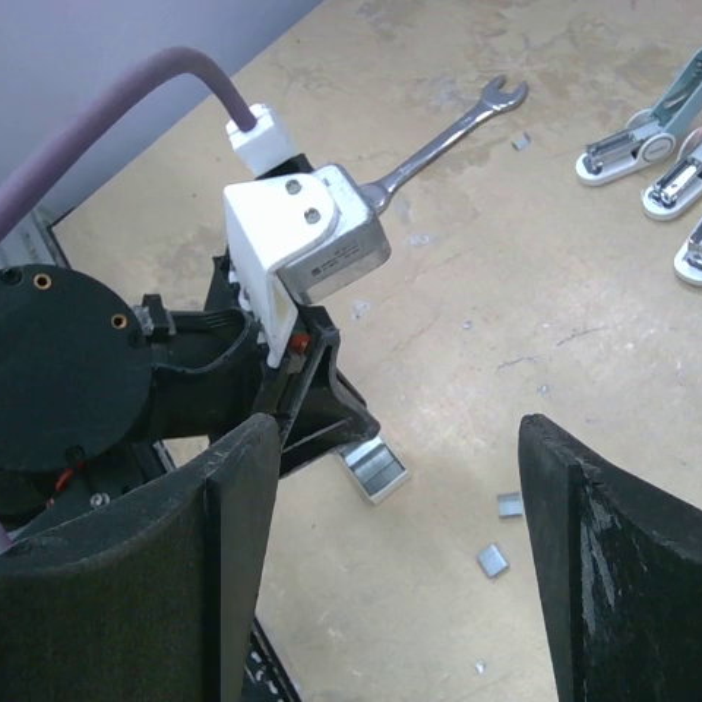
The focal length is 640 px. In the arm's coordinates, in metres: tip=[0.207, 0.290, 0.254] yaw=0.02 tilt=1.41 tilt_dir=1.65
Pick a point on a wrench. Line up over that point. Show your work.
Wrench: pixel (499, 101)
Where the gripper would land: (548, 586)
Error right in the image ≈ 0.003 m
Error up in the image ≈ 0.368 m
Image right, in the arm's axes = (cos(yaw), sin(yaw)) = (cos(0.02), sin(0.02)) = (1.000, 0.020)
Image up, in the arm's axes = (-sin(yaw), cos(yaw)) = (-0.020, 1.000)
Move = error right × image right + error up × image up = 0.003 × (1.000, 0.020) + 0.368 × (-0.020, 1.000) = (-0.004, 0.368) m
New position = tip + move = (0.207, 0.290) + (-0.004, 0.368) = (0.203, 0.658) m
Length of the move = √((-0.004)² + 0.368²) = 0.368 m
Lined up before the move (within 0.02 m)? 0.368 ≥ 0.02, so no
